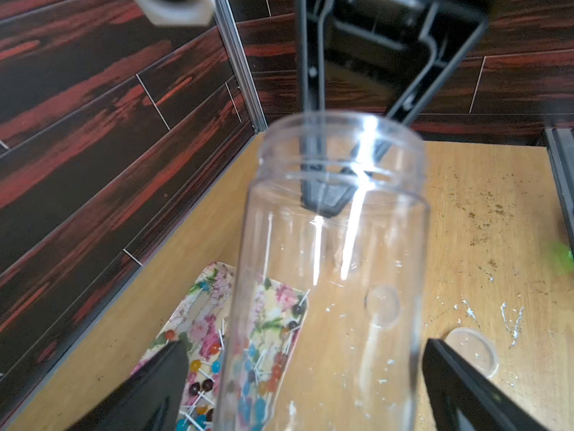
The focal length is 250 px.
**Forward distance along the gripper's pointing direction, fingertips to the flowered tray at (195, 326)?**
Approximately 21 centimeters.

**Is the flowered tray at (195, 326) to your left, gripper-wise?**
yes

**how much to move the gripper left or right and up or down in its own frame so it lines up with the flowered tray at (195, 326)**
Left by 17 centimeters, down by 24 centimeters.

